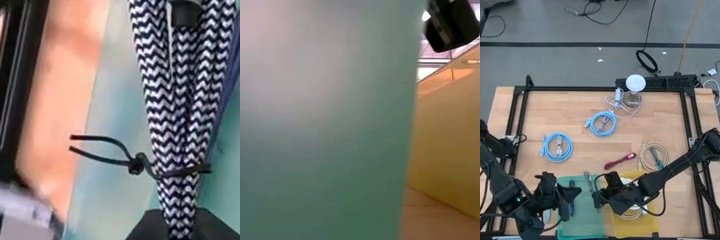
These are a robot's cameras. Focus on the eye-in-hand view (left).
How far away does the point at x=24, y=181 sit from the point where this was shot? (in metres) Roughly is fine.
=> 0.49
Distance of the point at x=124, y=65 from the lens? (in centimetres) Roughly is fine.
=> 36
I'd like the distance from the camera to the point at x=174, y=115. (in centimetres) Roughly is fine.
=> 9
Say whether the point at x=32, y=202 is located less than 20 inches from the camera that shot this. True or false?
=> true
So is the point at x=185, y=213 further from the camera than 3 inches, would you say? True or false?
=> true
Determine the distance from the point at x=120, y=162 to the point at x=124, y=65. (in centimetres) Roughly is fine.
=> 9
